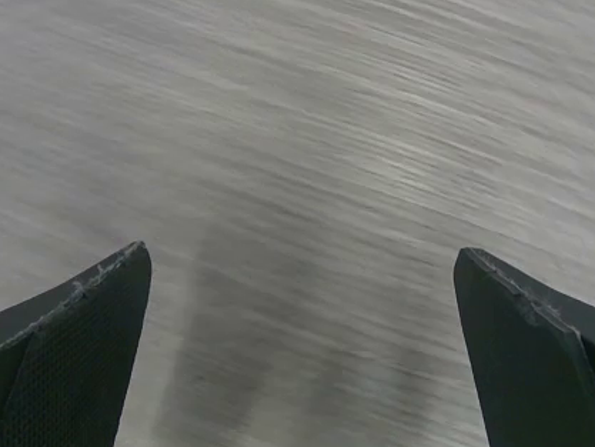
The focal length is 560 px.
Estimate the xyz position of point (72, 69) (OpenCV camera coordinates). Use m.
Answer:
(-0.079, -0.054, 0.195)

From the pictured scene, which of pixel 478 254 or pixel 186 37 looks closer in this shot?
pixel 478 254

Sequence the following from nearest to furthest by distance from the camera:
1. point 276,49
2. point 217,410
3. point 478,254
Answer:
point 478,254, point 217,410, point 276,49

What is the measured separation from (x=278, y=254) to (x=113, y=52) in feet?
0.305

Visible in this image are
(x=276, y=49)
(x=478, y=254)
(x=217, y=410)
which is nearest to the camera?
(x=478, y=254)

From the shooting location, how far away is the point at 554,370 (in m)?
0.093

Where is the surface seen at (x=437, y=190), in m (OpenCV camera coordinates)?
(0.047, -0.011, 0.185)

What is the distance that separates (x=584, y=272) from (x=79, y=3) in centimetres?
19.8

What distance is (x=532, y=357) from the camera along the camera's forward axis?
0.102 metres

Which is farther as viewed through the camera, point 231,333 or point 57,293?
point 231,333

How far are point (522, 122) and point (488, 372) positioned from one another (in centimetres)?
10.0

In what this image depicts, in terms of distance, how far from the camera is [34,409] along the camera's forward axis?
9.0cm

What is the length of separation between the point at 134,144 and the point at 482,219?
11.9 centimetres

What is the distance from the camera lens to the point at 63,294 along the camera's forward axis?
4.39 inches

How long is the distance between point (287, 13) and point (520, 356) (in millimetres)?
145

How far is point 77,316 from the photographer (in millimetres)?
106

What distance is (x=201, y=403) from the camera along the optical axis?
17.2 centimetres

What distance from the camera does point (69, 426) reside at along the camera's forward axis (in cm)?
10.3

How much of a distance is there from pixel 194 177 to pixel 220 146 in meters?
0.014

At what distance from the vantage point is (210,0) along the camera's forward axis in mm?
201

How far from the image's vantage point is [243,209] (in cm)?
18.4

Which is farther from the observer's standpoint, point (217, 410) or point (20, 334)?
point (217, 410)

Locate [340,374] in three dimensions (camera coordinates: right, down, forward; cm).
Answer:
(1.3, 4.6, 17.3)
